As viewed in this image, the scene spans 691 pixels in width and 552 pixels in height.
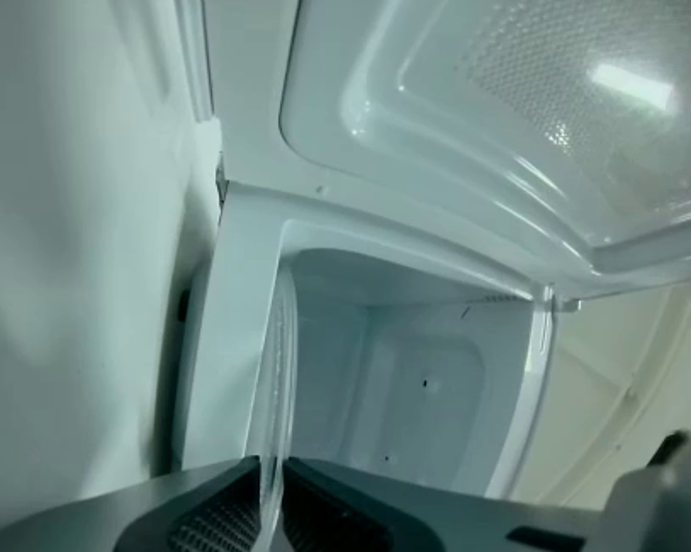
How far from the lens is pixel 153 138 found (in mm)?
64

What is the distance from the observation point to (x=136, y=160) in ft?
0.186

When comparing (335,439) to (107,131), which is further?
(335,439)

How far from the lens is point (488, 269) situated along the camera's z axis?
14.5 centimetres

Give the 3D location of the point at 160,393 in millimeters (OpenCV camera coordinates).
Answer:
(-88, 55, 93)

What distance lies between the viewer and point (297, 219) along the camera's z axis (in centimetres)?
11.2

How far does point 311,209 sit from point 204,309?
0.063m

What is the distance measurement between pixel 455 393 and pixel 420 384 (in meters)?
0.064

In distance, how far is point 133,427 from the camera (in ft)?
0.214

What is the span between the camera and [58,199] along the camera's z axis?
0.030 meters

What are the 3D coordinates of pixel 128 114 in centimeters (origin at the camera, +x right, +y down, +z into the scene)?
(-5.1, -4.6, 4.8)

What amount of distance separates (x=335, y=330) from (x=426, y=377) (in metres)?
0.147

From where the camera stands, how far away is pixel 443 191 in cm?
9.3

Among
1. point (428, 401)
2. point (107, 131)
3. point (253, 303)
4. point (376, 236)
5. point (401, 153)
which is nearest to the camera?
point (107, 131)

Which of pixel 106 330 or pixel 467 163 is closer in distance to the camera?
pixel 106 330

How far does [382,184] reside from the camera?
0.093 m
